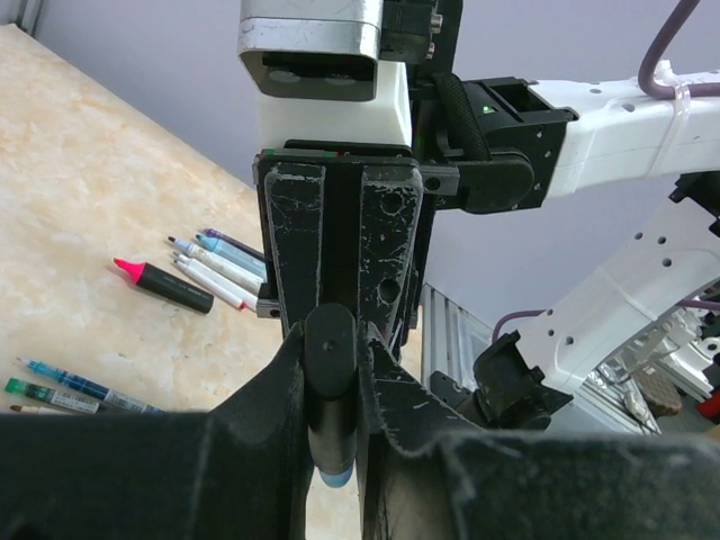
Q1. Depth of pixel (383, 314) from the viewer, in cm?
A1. It's 19.1 cm away.

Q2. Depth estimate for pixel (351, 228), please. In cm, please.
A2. Roughly 18.2 cm.

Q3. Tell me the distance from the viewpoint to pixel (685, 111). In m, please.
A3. That's 0.298 m.

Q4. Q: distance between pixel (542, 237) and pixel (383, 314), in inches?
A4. I'd say 25.3 in.

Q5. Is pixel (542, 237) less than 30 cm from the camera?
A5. No.

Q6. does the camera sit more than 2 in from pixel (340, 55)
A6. Yes.

